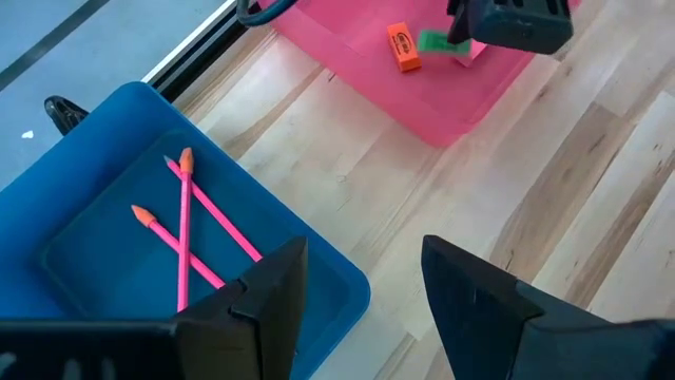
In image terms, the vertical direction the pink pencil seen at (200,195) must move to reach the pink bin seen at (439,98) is up.
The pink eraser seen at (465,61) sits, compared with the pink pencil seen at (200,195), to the right in the photo.
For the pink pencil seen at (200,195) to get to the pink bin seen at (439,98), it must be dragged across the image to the right.
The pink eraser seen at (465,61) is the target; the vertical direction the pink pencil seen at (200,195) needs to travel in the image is up.
